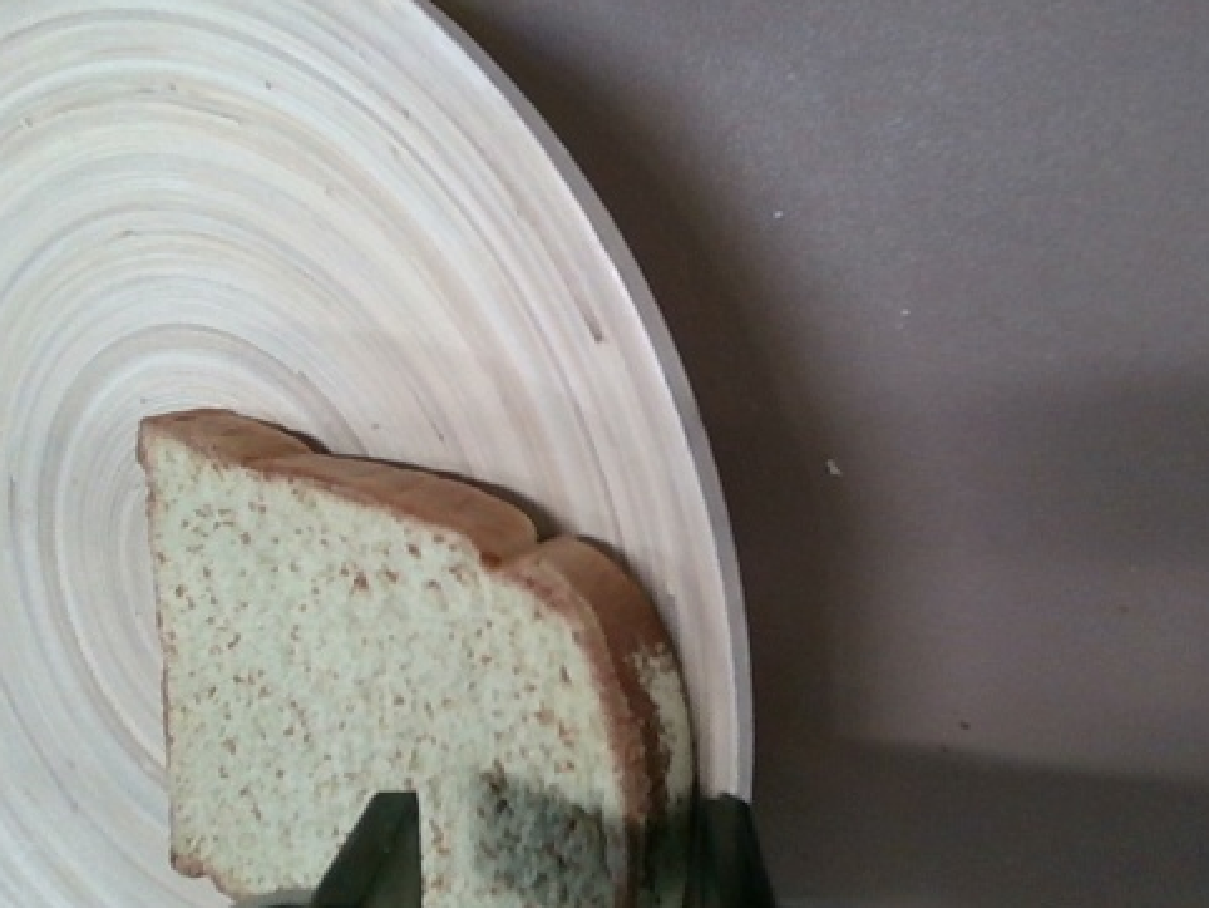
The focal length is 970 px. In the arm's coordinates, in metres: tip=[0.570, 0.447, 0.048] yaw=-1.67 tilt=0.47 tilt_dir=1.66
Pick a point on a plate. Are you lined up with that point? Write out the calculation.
Plate: pixel (154, 154)
Spot straight below the gripper: (563, 848)
Error right in the picture ≈ -0.119 m
Error up in the picture ≈ 0.125 m
Picture right, in the arm's axes = (cos(yaw), sin(yaw)) = (cos(-1.67), sin(-1.67)) = (-0.099, -0.995)
Picture up, in the arm's axes = (-sin(yaw), cos(yaw)) = (0.995, -0.099)
Move = error right * picture right + error up * picture up = -0.119 * (-0.099, -0.995) + 0.125 * (0.995, -0.099) = (0.136, 0.106) m
New position = tip + move = (0.570, 0.447) + (0.136, 0.106) = (0.706, 0.553) m
Length of the move = sqrt(0.136^2 + 0.106^2) = 0.172 m
Lined up (within 0.02 m)? 0.172 >= 0.02, so no
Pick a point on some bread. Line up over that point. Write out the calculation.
Bread: pixel (372, 628)
Spot straight below the gripper: (563, 848)
Error right in the picture ≈ -0.043 m
Error up in the picture ≈ 0.031 m
Picture right, in the arm's axes = (cos(yaw), sin(yaw)) = (cos(-1.67), sin(-1.67)) = (-0.099, -0.995)
Picture up, in the arm's axes = (-sin(yaw), cos(yaw)) = (0.995, -0.099)
Move = error right * picture right + error up * picture up = -0.043 * (-0.099, -0.995) + 0.031 * (0.995, -0.099) = (0.035, 0.040) m
New position = tip + move = (0.570, 0.447) + (0.035, 0.040) = (0.605, 0.487) m
Length of the move = sqrt(0.035^2 + 0.040^2) = 0.053 m
Lined up before moving (within 0.02 m)? 0.053 >= 0.02, so no
